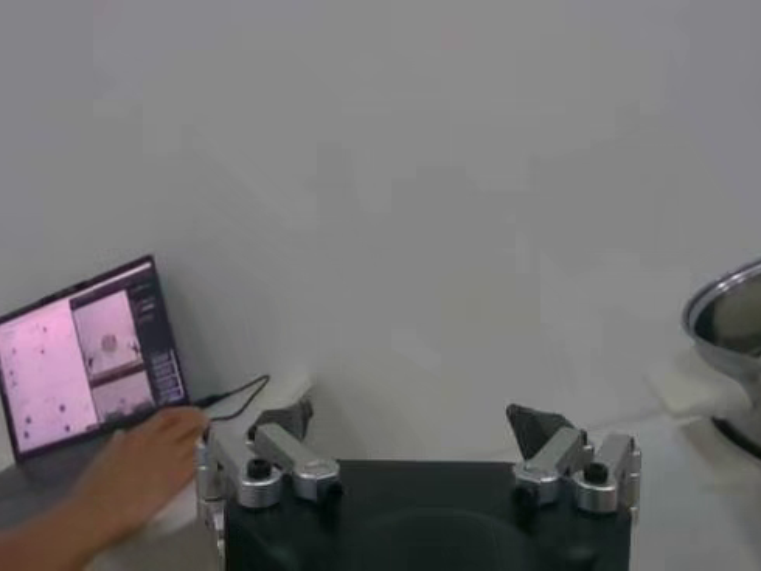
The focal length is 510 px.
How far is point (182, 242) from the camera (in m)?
0.792
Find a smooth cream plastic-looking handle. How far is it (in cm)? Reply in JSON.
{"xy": [696, 391], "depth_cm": 33.8}
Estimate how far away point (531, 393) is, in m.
0.715
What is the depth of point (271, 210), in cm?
75.2
